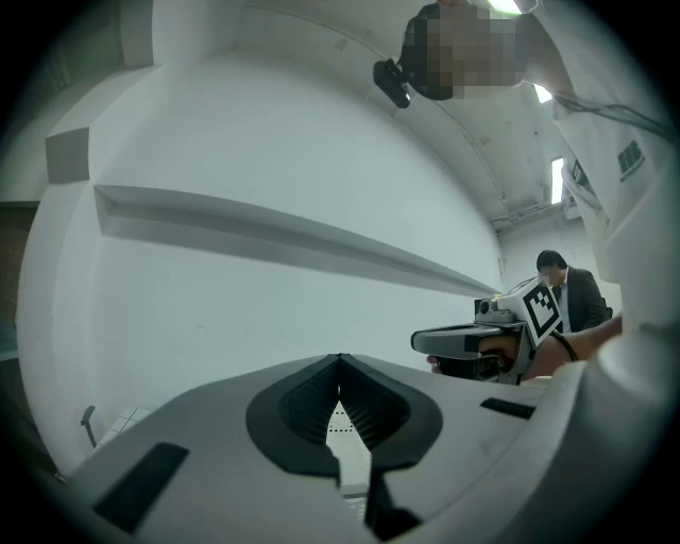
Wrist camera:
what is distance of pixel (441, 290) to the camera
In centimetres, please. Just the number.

123

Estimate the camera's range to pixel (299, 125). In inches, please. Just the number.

25

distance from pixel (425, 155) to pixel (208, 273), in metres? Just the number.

2.09

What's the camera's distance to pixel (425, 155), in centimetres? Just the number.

137

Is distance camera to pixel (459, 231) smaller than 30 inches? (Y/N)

N.

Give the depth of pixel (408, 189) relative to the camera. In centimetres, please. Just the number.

100

